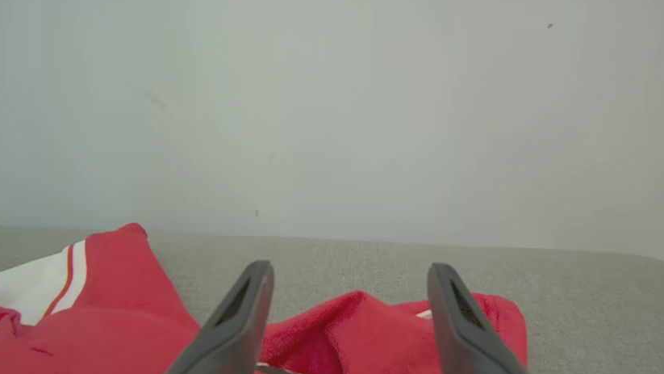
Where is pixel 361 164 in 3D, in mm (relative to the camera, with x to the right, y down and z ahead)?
(43, -33, 604)

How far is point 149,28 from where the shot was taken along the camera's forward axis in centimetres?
54.3

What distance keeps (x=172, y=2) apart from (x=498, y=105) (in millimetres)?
448

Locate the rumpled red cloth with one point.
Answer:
(82, 362)

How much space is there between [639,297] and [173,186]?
0.609 m

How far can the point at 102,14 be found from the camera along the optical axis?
1.775ft

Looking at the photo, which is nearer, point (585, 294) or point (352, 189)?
point (585, 294)

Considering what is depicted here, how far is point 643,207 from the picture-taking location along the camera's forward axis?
59.7cm

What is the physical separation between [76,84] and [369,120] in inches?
16.28

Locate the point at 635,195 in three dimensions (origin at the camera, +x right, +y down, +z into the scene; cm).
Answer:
(47.0, 1.2, 58.8)

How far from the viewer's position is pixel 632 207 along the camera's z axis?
598 mm

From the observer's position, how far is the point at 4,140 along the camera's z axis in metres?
0.626

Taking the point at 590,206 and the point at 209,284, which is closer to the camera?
the point at 209,284

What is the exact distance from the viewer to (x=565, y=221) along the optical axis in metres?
0.618

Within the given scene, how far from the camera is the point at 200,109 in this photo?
1.917 feet

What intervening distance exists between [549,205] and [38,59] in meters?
0.772

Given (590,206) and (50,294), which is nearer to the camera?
(50,294)

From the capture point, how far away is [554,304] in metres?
0.287
